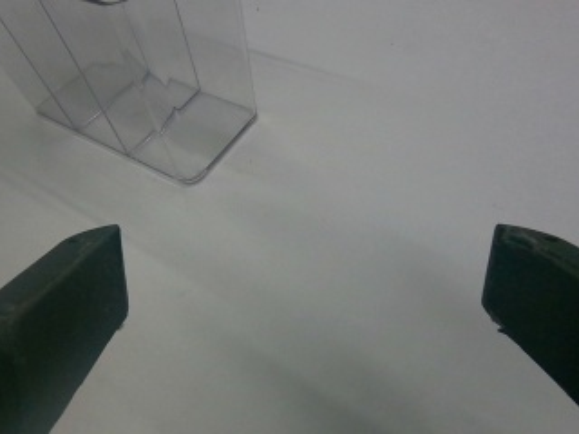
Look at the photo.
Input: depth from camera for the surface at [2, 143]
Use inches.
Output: 8.7 in
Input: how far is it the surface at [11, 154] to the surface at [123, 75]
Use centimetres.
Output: 12.1 cm
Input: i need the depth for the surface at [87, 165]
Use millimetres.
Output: 203 mm
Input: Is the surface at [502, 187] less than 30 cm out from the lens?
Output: yep
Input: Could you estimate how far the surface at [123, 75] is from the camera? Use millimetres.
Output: 143 mm
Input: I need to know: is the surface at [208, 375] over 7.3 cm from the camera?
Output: yep
